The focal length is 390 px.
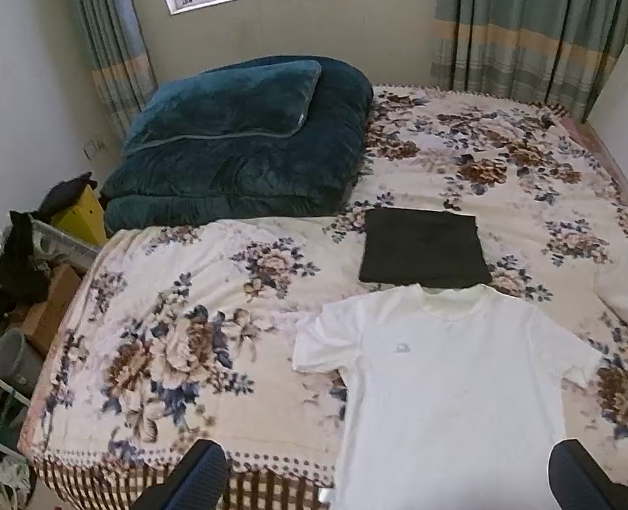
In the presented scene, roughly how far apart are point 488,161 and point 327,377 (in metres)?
0.816

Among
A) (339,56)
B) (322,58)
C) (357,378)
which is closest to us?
(357,378)

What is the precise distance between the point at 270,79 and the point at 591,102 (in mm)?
1364

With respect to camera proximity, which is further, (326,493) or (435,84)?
(435,84)

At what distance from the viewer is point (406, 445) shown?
59.4 centimetres

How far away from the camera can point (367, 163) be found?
3.711ft

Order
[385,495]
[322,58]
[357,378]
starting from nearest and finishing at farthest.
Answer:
[385,495] → [357,378] → [322,58]

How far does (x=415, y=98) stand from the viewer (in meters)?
1.392

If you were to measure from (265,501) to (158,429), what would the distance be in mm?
274

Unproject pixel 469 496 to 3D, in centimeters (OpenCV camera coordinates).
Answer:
(24.5, 39.1, 51.3)

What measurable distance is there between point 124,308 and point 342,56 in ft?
4.574

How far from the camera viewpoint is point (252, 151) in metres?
1.037

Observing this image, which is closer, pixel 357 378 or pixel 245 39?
pixel 357 378

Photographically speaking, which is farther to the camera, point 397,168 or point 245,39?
point 245,39

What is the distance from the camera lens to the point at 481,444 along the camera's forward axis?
0.566 meters

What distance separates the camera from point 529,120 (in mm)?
1270

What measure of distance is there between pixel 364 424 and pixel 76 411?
0.675 meters

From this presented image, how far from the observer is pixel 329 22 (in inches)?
60.56

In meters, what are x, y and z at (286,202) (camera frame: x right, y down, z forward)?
(-0.074, -0.135, 1.003)

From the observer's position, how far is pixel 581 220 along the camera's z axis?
0.897m

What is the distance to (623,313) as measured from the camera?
675mm

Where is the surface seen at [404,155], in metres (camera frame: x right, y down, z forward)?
(0.262, -0.307, 1.139)

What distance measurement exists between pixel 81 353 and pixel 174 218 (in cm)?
44.8
